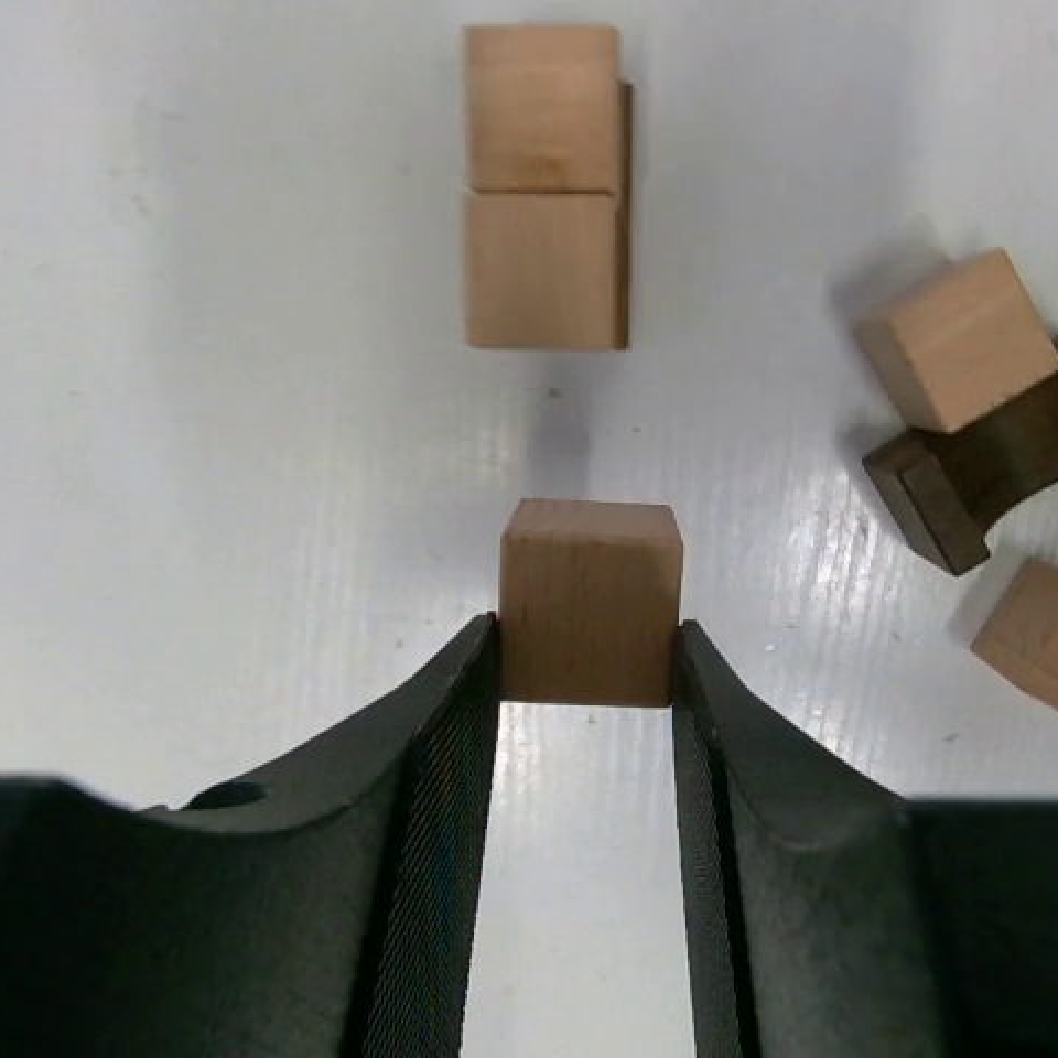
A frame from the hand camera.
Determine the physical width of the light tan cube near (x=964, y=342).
Approximately 1.4 inches
